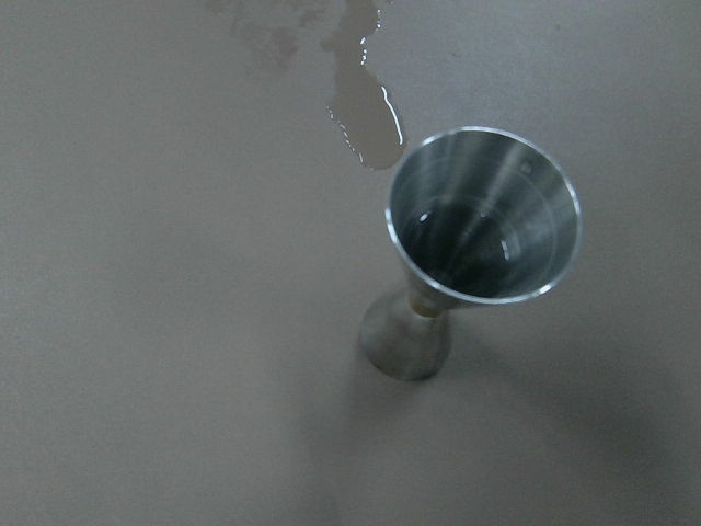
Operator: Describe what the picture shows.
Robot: A metal jigger with some clear liquid in it stands on a plain grey-brown surface, with a small spill nearby.
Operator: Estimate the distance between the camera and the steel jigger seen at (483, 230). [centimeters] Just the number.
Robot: 14.9
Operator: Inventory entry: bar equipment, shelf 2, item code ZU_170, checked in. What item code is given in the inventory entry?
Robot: ZU_170
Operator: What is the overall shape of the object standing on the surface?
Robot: It is shaped like an hourglass, with two cones joined at a narrow waist.
